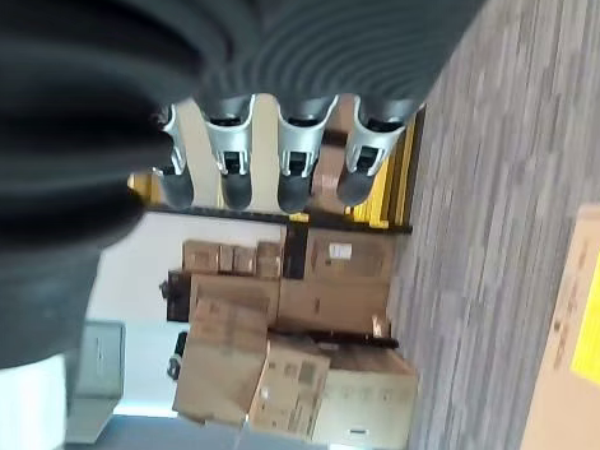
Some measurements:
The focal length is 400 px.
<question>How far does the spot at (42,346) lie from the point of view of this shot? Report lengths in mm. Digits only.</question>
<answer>66</answer>
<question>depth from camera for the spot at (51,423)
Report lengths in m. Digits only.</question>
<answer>0.080</answer>
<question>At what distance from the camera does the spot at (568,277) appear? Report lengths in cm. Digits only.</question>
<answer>34.9</answer>
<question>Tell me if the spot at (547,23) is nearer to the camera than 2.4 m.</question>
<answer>yes</answer>
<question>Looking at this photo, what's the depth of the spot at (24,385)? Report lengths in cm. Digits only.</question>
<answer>6.9</answer>
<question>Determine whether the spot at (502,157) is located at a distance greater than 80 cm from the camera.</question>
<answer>yes</answer>
